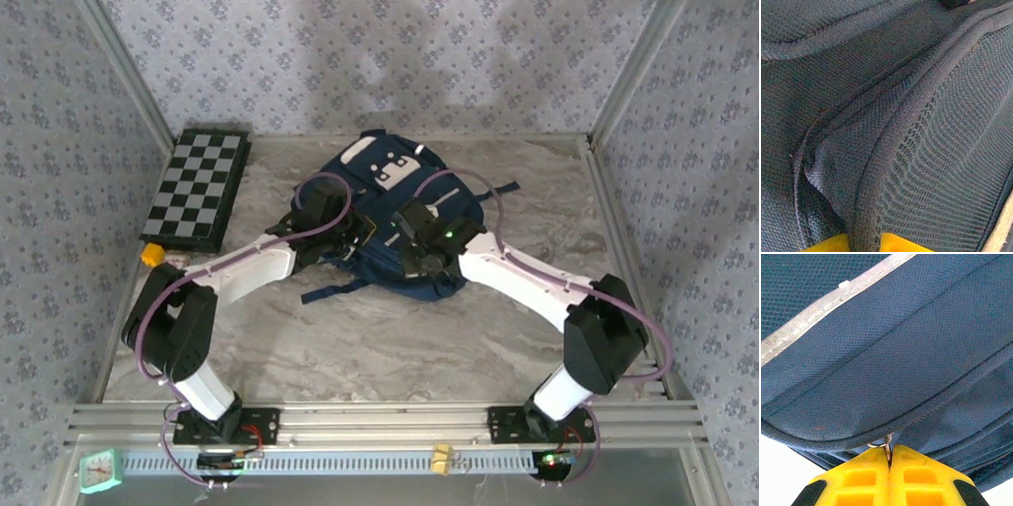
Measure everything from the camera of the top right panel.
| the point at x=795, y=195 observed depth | 9 cm |
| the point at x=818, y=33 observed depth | 8 cm |
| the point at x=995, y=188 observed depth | 16 cm |
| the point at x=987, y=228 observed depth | 16 cm |
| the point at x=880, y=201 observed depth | 8 cm |
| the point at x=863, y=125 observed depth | 9 cm |
